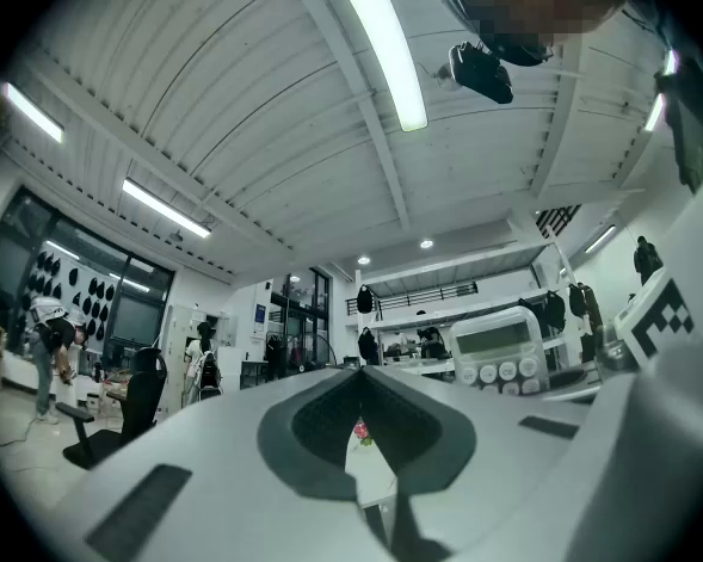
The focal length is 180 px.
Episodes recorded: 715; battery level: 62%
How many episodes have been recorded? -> 715 episodes
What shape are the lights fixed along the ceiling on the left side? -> They are long, straight bars.
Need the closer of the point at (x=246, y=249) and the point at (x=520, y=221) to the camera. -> point at (x=520, y=221)
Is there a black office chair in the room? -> Yes, on the left.
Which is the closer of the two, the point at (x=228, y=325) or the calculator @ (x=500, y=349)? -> calculator @ (x=500, y=349)
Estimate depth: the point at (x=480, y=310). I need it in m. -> 1.32
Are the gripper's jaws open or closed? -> Nearly closed, with a narrow gap
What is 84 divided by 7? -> 12
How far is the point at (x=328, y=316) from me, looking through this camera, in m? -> 7.40
